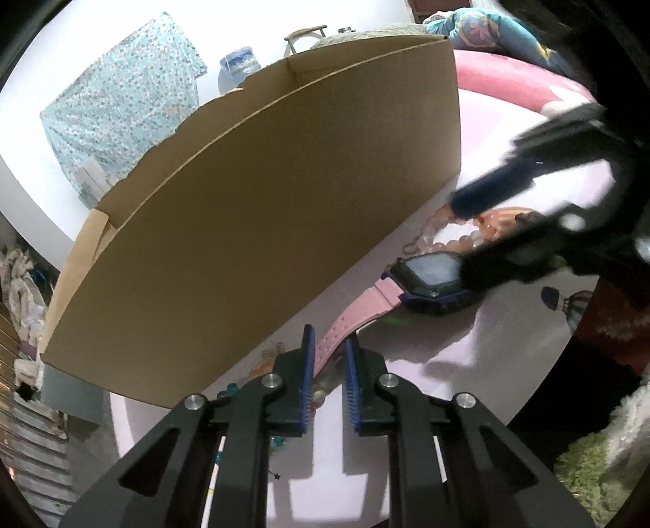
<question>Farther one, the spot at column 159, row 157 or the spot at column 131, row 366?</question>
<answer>The spot at column 159, row 157</answer>
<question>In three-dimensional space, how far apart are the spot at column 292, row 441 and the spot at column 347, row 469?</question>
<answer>About 0.033 m</answer>
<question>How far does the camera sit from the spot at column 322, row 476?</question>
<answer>About 0.095 m</answer>
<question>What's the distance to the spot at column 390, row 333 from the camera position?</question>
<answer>About 0.125 m</answer>
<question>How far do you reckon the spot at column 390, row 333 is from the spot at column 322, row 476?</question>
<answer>About 0.084 m</answer>
